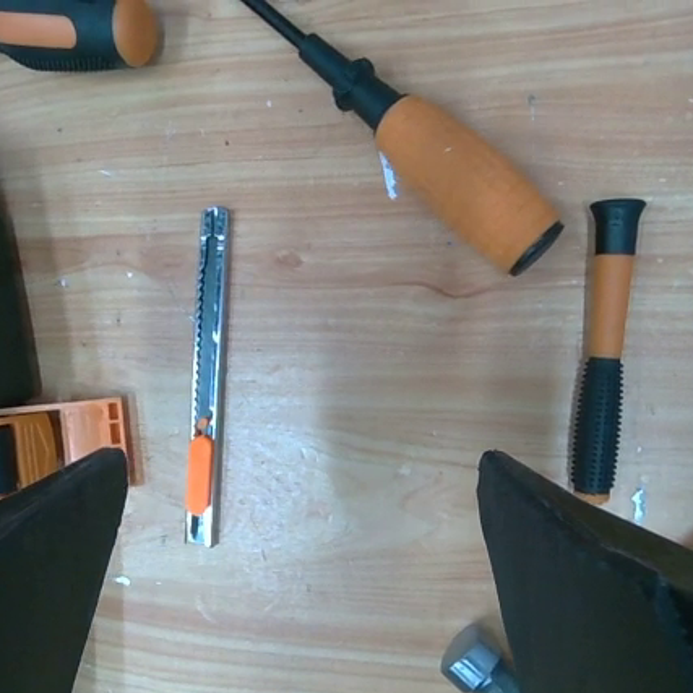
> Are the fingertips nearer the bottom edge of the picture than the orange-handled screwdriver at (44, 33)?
yes
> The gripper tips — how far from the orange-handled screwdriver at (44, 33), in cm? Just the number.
17.8
